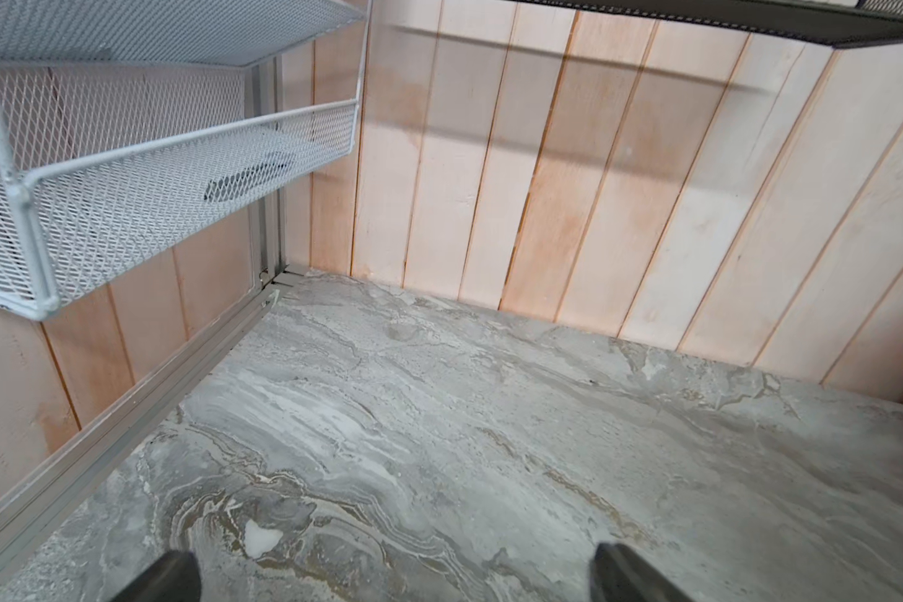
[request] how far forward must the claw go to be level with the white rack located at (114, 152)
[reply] 9.5 cm more.
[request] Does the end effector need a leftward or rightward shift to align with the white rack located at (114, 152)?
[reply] Left!
